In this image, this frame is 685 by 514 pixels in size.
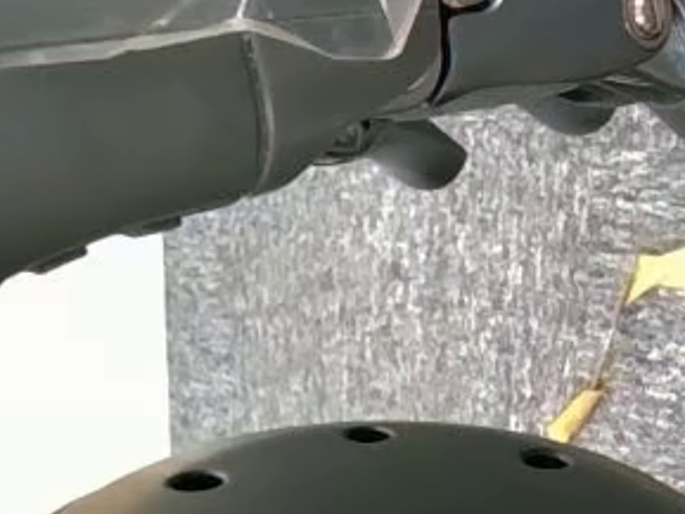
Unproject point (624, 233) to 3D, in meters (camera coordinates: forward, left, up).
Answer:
(0.475, -0.133, 0.013)

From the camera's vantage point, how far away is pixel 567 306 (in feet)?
1.649

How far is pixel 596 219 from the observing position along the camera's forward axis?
0.485 metres

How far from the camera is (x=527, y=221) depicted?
0.514 metres

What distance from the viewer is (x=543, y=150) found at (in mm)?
501

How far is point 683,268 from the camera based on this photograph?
0.454 meters

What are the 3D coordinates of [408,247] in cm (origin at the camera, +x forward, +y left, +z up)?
(56.9, -3.7, 0.5)

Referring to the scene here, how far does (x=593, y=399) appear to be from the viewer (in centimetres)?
49.8

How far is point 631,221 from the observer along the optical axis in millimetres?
471

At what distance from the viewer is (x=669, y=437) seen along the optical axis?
0.469 metres

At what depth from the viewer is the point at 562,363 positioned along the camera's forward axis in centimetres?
50.9

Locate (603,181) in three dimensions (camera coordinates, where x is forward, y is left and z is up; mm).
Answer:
(480, -123, 37)
